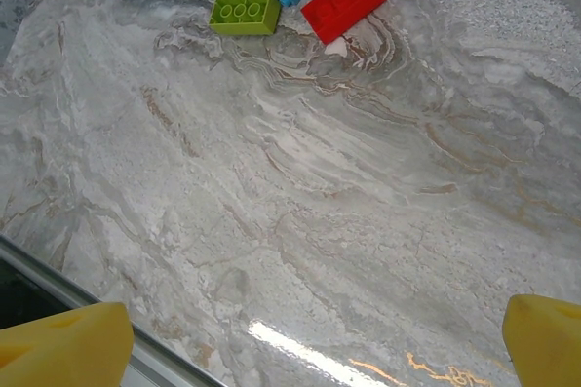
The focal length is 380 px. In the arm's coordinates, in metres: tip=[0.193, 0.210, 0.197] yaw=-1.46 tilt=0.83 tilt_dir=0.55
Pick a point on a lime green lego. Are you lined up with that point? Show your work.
Lime green lego: pixel (239, 14)
Going straight down, the gripper lands at: (432, 294)
Gap right in the image: about -0.140 m
Gap up in the image: about 0.248 m
Image right, in the arm's axes = (cos(yaw), sin(yaw)) = (cos(-1.46), sin(-1.46)) = (0.111, -0.994)
Image up, in the arm's axes = (-sin(yaw), cos(yaw)) = (0.994, 0.111)
Move = gap right * image right + gap up * image up = -0.140 * (0.111, -0.994) + 0.248 * (0.994, 0.111) = (0.231, 0.167) m
New position = tip + move = (0.193, 0.210) + (0.231, 0.167) = (0.424, 0.377) m
Length of the move = sqrt(0.231^2 + 0.167^2) = 0.285 m
Lined up (within 0.02 m)? 0.285 >= 0.02, so no
